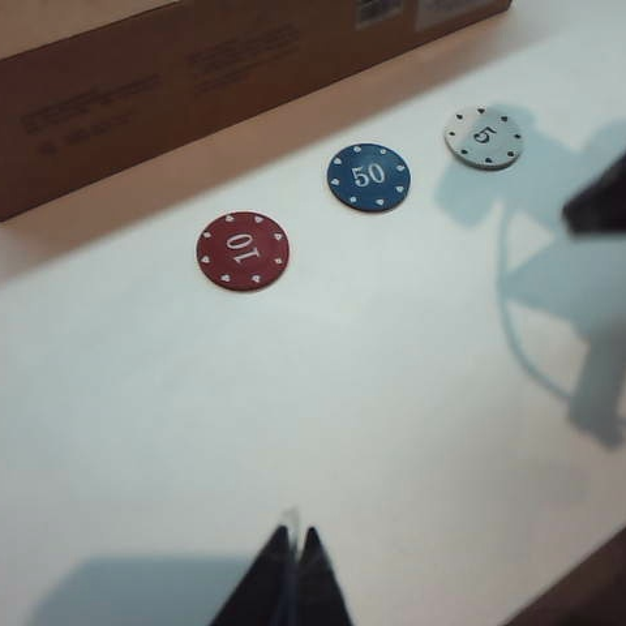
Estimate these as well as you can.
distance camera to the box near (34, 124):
227 millimeters
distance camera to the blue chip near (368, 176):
274 millimeters
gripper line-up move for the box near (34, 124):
left 113 millimeters, up 33 millimeters
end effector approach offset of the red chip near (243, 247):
169 millimeters
